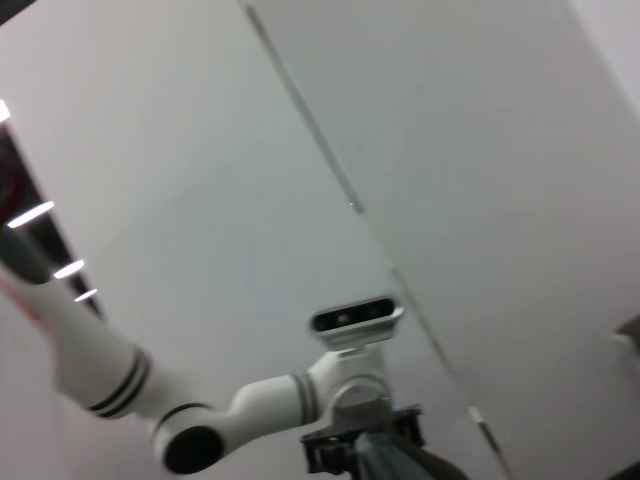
Find the depth of the spot at (x=417, y=143).
Answer: About 867 mm
Tell me the distance between the camera and the spot at (x=463, y=171).
Answer: About 867 mm
How far is the spot at (x=276, y=205) from where the picture was taken?
Answer: About 851 mm
how far away is the spot at (x=447, y=132) from the camera in this shot
Answer: About 871 mm
What's the z-distance of the spot at (x=413, y=280) from the camera?
Answer: About 852 mm
